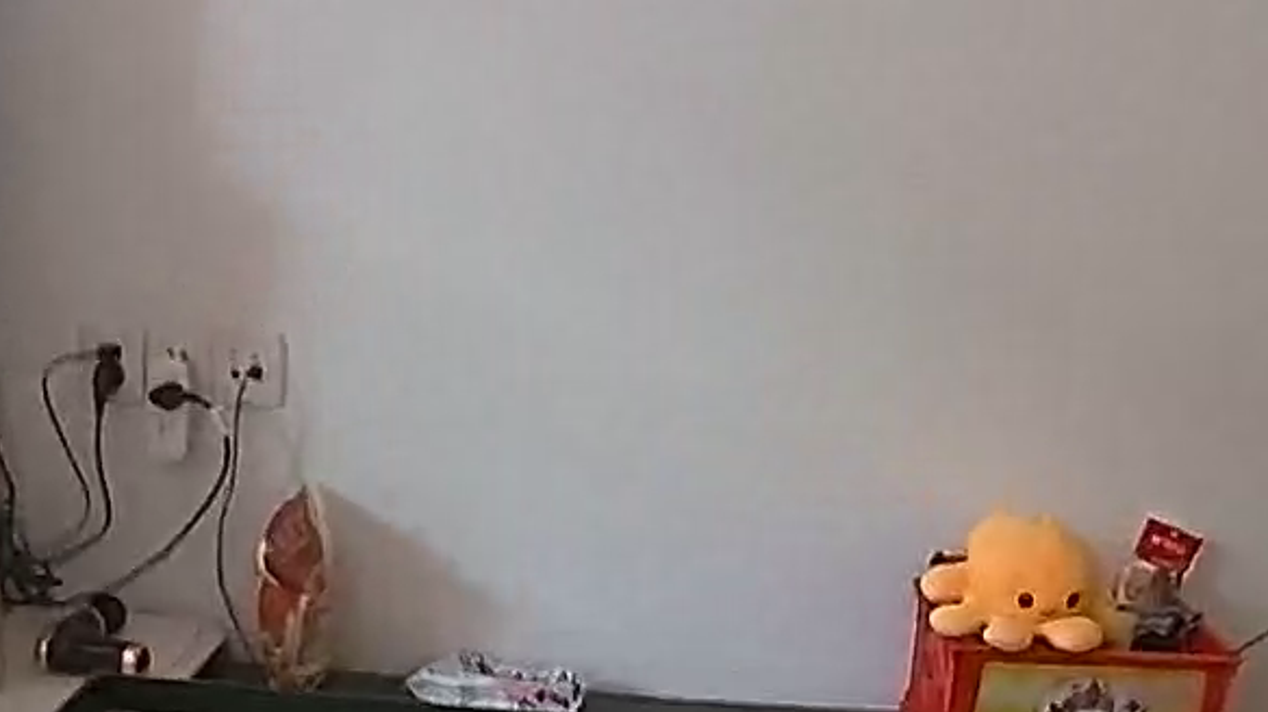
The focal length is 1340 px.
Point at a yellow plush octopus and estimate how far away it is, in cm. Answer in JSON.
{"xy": [1015, 582], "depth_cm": 126.9}
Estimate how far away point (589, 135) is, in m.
1.395
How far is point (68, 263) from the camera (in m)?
1.481
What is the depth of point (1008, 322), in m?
1.399
